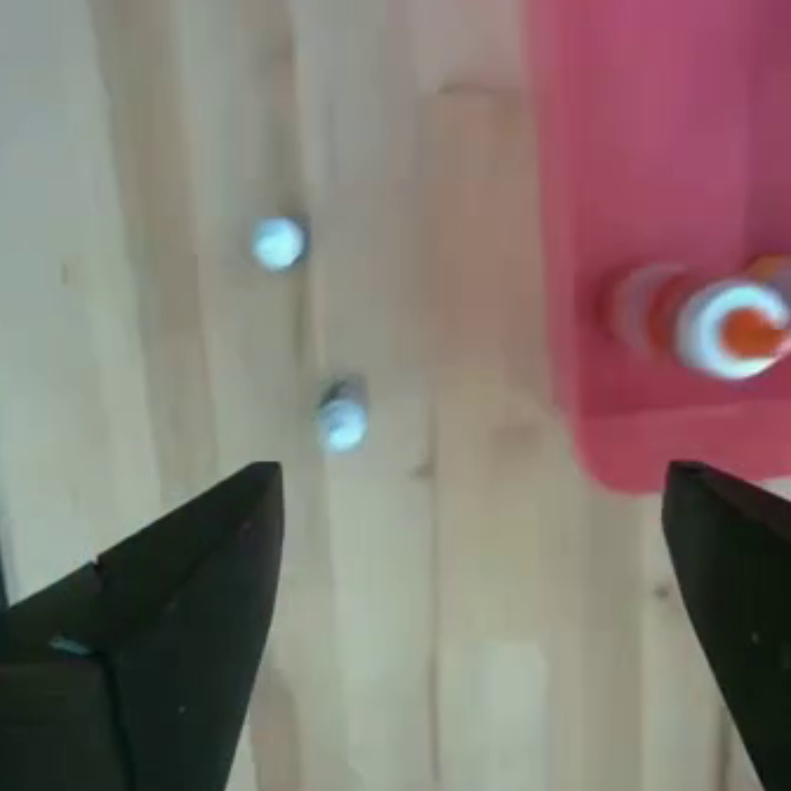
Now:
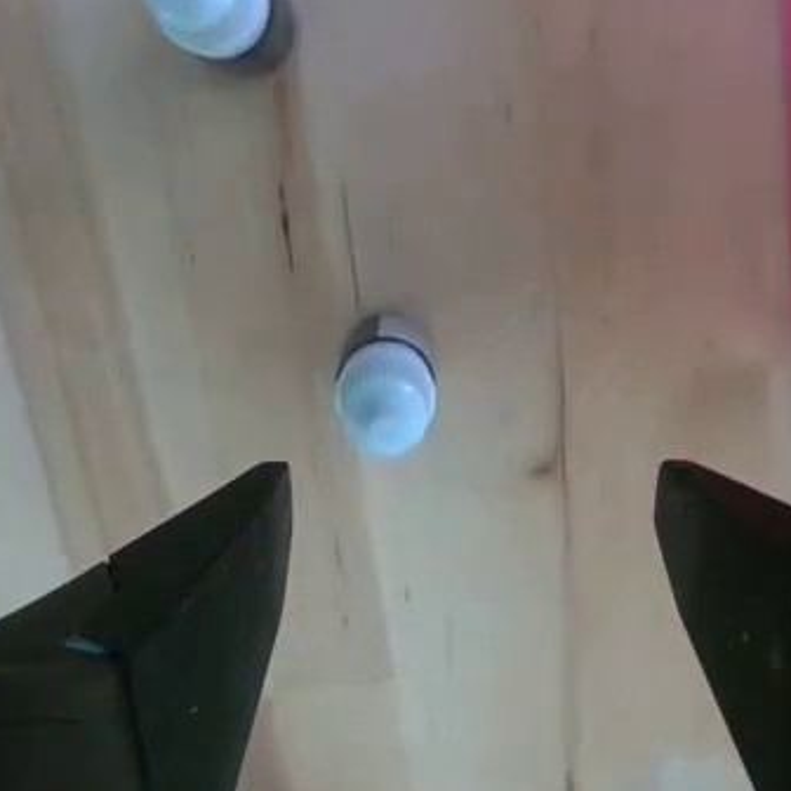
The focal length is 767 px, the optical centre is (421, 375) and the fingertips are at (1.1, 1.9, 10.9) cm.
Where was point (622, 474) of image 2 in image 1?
[464, 479]
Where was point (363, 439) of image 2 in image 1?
[327, 440]
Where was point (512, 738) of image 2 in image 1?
[401, 628]
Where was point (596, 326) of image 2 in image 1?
[452, 398]
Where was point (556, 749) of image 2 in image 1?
[425, 636]
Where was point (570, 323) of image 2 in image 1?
[439, 396]
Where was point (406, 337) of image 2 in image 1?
[353, 397]
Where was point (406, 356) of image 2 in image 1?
[353, 406]
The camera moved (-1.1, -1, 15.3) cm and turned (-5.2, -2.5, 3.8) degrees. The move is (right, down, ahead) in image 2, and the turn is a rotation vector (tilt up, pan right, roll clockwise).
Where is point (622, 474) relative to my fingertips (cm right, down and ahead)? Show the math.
Same point in image 1: (464, 479)
Lens distortion: small
Without the rotation = (464, 479) rotated by (5.2, 2.5, -3.8) degrees = (502, 405)
Shift in x = 502 - 622 = -120 px
Pixels from centre = 502 - 421 = 81 px
Depth = (focal length · move right - pixels from centre · move ahead) / shift = (767 · (-1.1) - 81 · 15.3) / (-120) = (-843.7 - 1239.3) / (-120) = -2083 / (-120) = 17.4 cm
Right of the camera = (x - centre x) · depth / focal length = (622 - 421) · 17.4 / 767 = 4.6 cm
Down from the camera = (y - centre y) · depth / focal length = (474 - 375) · 17.4 / 767 = 2.2 cm
From the fingertips = (right, down, depth) - fingertips = (4.6, 2.2, 17.4) - (1.1, 1.9, 10.9) = (3.5, 0.3, 6.5) cm
Between the fingers? no
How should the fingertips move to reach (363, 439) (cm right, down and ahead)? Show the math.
Same point in image 1: (327, 440)
Lens distortion: small
Without the rotation = (327, 440) rotated by (5.2, 2.5, -3.8) degrees = (363, 375)
Shift in y = 375 - 439 = -64 px
Pixels from centre = 375 - 375 = 0 px
Depth = (focal length · move down - pixels from centre · move ahead) / shift = (767 · (-1) - 0 · 15.3) / (-64) = (-767 - 0) / (-64) = -767 / (-64) = 12.0 cm
Right of the camera = (x - centre x) · depth / focal length = (363 - 421) · 12.0 / 767 = -0.9 cm
Down from the camera = (y - centre y) · depth / focal length = (439 - 375) · 12.0 / 767 = 1.0 cm
From the fingertips = (right, down, depth) - fingertips = (-0.9, 1.0, 12.0) - (1.1, 1.9, 10.9) = (-2.0, -0.9, 1.1) cm
Between the fingers? maybe
